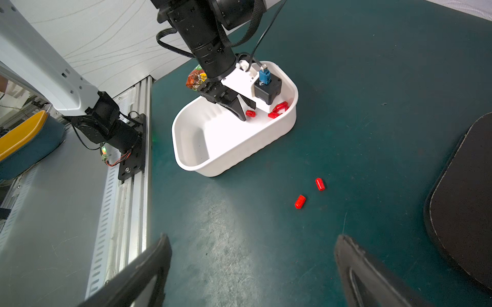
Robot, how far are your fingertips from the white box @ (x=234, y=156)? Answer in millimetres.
Approximately 228 millimetres
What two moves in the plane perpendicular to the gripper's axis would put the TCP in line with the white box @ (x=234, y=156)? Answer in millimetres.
Left 30 millimetres; down 65 millimetres
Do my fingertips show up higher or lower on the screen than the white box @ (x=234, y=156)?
Lower
